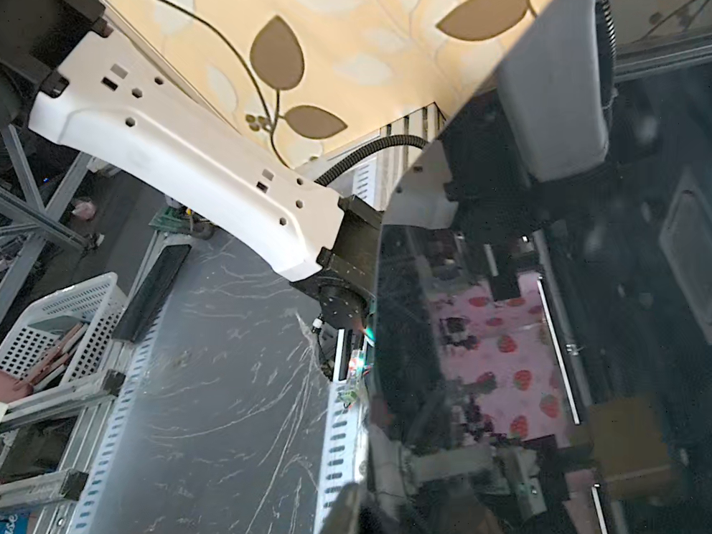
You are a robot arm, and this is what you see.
- Going by depth from the camera, is the spot at pixel x=180, y=514 the nearer one relative to the spot at pixel x=514, y=511? (Y/N)
- N
- Depth to the spot at pixel x=156, y=88, please. A rough figure will do.
- Depth: 31 centimetres.
- How long would a straight line from the spot at pixel x=169, y=453 to the spot at pixel x=156, y=355 be? A rough figure will do.
- Best guess: 16 centimetres.
- Distance between the spot at pixel x=342, y=431 and the spot at pixel x=156, y=88 please
A rough figure will do.
- Straight line: 32 centimetres.
- Range to the spot at pixel x=64, y=359? A rough figure will do.
- The depth is 107 centimetres.
- Which sits in front relative to the camera, the spot at pixel x=169, y=453 or the spot at pixel x=342, y=431?
- It looks like the spot at pixel x=342, y=431 is nearer.
- Camera-to-spot at pixel x=156, y=355 range? A rough figure will do.
- It's 74 centimetres away.
